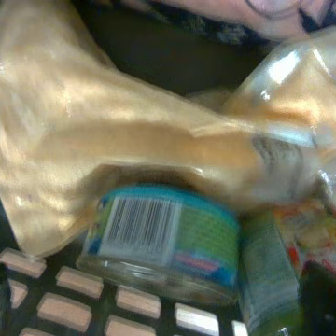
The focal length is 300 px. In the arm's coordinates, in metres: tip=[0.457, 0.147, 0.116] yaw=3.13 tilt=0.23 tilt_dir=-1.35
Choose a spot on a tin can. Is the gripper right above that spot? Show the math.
Tin can: at (160, 240)
Spot straight below the gripper: (161, 237)
Gap right in the picture ≈ 0.000 m
Gap up in the picture ≈ -0.002 m
Picture right, in the arm's axes = (cos(yaw), sin(yaw)) = (cos(3.13), sin(3.13)) = (-1.000, 0.012)
Picture up, in the arm's axes = (-sin(yaw), cos(yaw)) = (-0.012, -1.000)
Move = gap right * picture right + gap up * picture up = 0.000 * (-1.000, 0.012) + (-0.002) * (-0.012, -1.000) = (0.000, 0.002) m
New position = tip + move = (0.457, 0.147) + (0.000, 0.002) = (0.457, 0.149) m
Length of the move = sqrt(0.000^2 + 0.002^2) = 0.002 m
Lined up (within 0.02 m)? 0.002 < 0.02, so yes
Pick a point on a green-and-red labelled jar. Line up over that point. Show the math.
Green-and-red labelled jar: at (300, 257)
Spot straight below the gripper: (161, 237)
Gap right in the picture ≈ 0.059 m
Gap up in the picture ≈ -0.010 m
Picture right, in the arm's axes = (cos(yaw), sin(yaw)) = (cos(3.13), sin(3.13)) = (-1.000, 0.012)
Picture up, in the arm's axes = (-sin(yaw), cos(yaw)) = (-0.012, -1.000)
Move = gap right * picture right + gap up * picture up = 0.059 * (-1.000, 0.012) + (-0.010) * (-0.012, -1.000) = (-0.059, 0.011) m
New position = tip + move = (0.457, 0.147) + (-0.059, 0.011) = (0.398, 0.158) m
Length of the move = sqrt((-0.059)^2 + 0.011^2) = 0.060 m
Already lined up (within 0.02 m)? 0.060 >= 0.02, so no
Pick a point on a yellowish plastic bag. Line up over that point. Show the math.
Yellowish plastic bag: at (95, 140)
Spot straight below the gripper: (161, 237)
Gap right in the picture ≈ -0.031 m
Gap up in the picture ≈ 0.037 m
Picture right, in the arm's axes = (cos(yaw), sin(yaw)) = (cos(3.13), sin(3.13)) = (-1.000, 0.012)
Picture up, in the arm's axes = (-sin(yaw), cos(yaw)) = (-0.012, -1.000)
Move = gap right * picture right + gap up * picture up = -0.031 * (-1.000, 0.012) + 0.037 * (-0.012, -1.000) = (0.031, -0.037) m
New position = tip + move = (0.457, 0.147) + (0.031, -0.037) = (0.488, 0.110) m
Length of the move = sqrt(0.031^2 + (-0.037)^2) = 0.048 m
Already lined up (within 0.02 m)? 0.048 >= 0.02, so no
